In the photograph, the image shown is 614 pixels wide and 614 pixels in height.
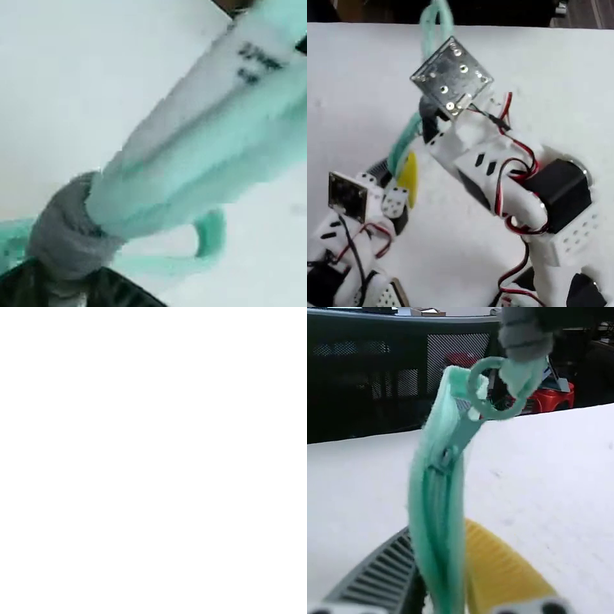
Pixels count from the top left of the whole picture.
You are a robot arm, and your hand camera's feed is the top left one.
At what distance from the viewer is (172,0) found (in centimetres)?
54.0

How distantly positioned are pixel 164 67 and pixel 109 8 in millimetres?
74

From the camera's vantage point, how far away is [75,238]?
0.122m

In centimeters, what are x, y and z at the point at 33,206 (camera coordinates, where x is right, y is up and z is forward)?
(-8.4, -3.7, 40.5)

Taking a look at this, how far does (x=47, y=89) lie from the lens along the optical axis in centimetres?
46.0

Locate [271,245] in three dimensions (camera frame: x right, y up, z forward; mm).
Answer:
(85, -68, 440)

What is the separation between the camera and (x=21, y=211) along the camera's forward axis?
0.401 metres

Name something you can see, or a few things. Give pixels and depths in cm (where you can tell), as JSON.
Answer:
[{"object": "white label", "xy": [251, 64]}, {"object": "small grey collar", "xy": [64, 238], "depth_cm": 12.2}]

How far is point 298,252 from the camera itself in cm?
44.4

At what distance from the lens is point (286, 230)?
0.451 meters

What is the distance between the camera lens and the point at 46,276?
0.132 metres

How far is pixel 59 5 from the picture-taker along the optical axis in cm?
50.7

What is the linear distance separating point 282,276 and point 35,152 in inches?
7.81
